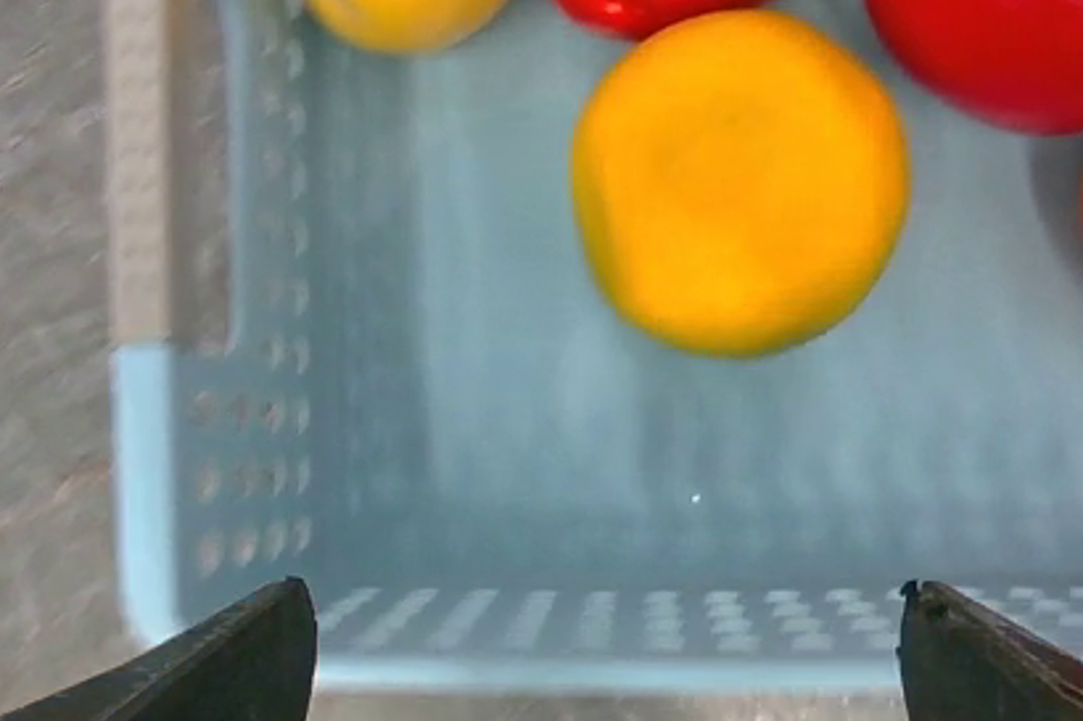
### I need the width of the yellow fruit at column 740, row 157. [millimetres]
71

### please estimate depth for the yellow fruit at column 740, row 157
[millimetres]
214

